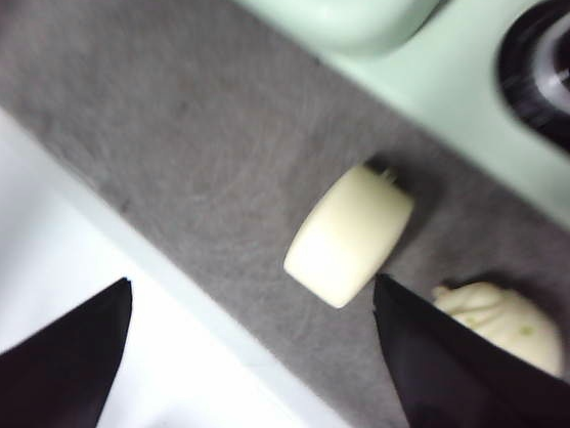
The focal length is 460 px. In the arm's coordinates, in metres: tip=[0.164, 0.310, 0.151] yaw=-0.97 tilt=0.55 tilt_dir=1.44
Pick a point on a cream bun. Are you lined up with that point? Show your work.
Cream bun: at (347, 233)
Where the gripper would land: (333, 246)
Offset right in the image ≈ 0.005 m
Offset up in the image ≈ 0.006 m
Image right, in the arm's axes = (cos(yaw), sin(yaw)) = (cos(-0.97), sin(-0.97)) = (0.565, -0.825)
Image up, in the arm's axes = (-sin(yaw), cos(yaw)) = (0.825, 0.565)
Move = offset right × image right + offset up × image up = 0.005 × (0.565, -0.825) + 0.006 × (0.825, 0.565) = (0.008, -0.001) m
New position = tip + move = (0.164, 0.310) + (0.008, -0.001) = (0.172, 0.309) m
Distance to move = √(0.008² + (-0.001)²) = 0.008 m
Lined up (within 0.02 m)? 0.008 < 0.02, so yes
